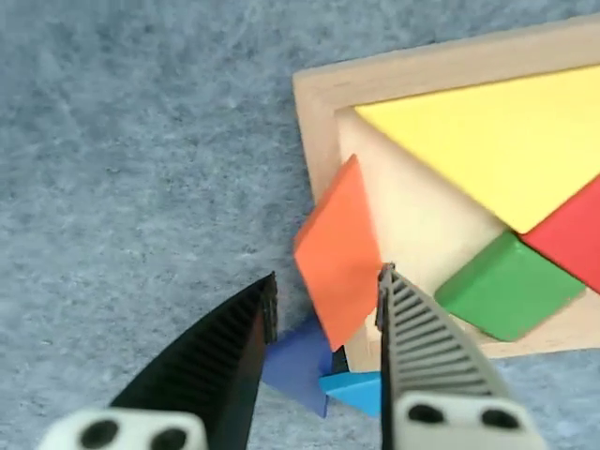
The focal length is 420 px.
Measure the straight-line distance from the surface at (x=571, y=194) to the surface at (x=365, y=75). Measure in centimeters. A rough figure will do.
Roughly 7 centimeters.
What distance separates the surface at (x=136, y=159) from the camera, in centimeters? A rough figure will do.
Maybe 13 centimeters.
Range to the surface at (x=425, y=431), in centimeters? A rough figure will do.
Around 7 centimeters.
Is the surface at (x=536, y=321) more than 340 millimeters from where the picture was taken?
no
